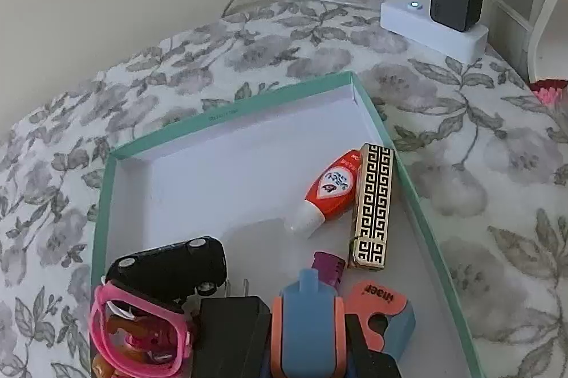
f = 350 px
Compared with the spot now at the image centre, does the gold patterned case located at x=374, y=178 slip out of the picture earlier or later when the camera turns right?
later
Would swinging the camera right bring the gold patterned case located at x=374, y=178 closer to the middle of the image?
yes
